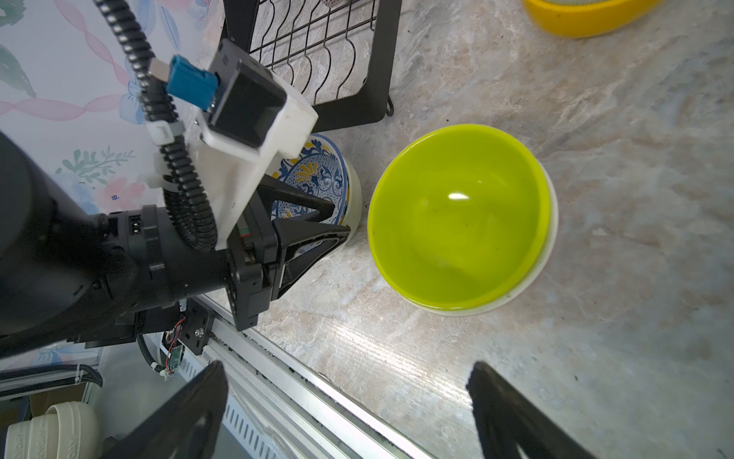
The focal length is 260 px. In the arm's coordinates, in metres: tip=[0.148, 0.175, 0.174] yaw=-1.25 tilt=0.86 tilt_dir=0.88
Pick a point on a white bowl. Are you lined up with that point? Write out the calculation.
White bowl: at (551, 238)
Spot straight below the gripper: (449, 328)
Offset right in the picture ≈ 0.076 m
Offset up in the picture ≈ 0.056 m
Picture right, in the arm's axes = (cos(yaw), sin(yaw)) = (cos(-1.25), sin(-1.25)) = (0.315, -0.949)
Picture up, in the arm's axes = (-sin(yaw), cos(yaw)) = (0.949, 0.315)
Move = offset right × picture right + offset up × picture up = 0.076 × (0.315, -0.949) + 0.056 × (0.949, 0.315) = (0.077, -0.054) m
Target = tip + move = (0.148, 0.175) + (0.077, -0.054) = (0.225, 0.121) m
Distance to move = √(0.077² + (-0.054)²) = 0.094 m
Lined up (within 0.02 m)? 0.094 ≥ 0.02, so no
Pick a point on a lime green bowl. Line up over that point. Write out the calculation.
Lime green bowl: at (457, 218)
Spot straight below the gripper: (449, 328)
Offset right in the picture ≈ 0.021 m
Offset up in the picture ≈ 0.084 m
Picture right, in the arm's axes = (cos(yaw), sin(yaw)) = (cos(-1.25), sin(-1.25)) = (0.315, -0.949)
Picture up, in the arm's axes = (-sin(yaw), cos(yaw)) = (0.949, 0.315)
Move = offset right × picture right + offset up × picture up = 0.021 × (0.315, -0.949) + 0.084 × (0.949, 0.315) = (0.086, 0.007) m
Target = tip + move = (0.148, 0.175) + (0.086, 0.007) = (0.234, 0.182) m
Distance to move = √(0.086² + 0.007²) = 0.086 m
Lined up before moving (within 0.02 m)? 0.086 ≥ 0.02, so no
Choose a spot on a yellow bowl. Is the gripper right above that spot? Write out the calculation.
Yellow bowl: at (576, 20)
Spot straight below the gripper: (449, 328)
Offset right in the picture ≈ 0.112 m
Offset up in the picture ≈ 0.203 m
Picture right, in the arm's axes = (cos(yaw), sin(yaw)) = (cos(-1.25), sin(-1.25)) = (0.315, -0.949)
Picture up, in the arm's axes = (-sin(yaw), cos(yaw)) = (0.949, 0.315)
Move = offset right × picture right + offset up × picture up = 0.112 × (0.315, -0.949) + 0.203 × (0.949, 0.315) = (0.228, -0.042) m
Target = tip + move = (0.148, 0.175) + (0.228, -0.042) = (0.376, 0.133) m
Distance to move = √(0.228² + (-0.042)²) = 0.232 m
Lined up (within 0.02 m)? 0.232 ≥ 0.02, so no
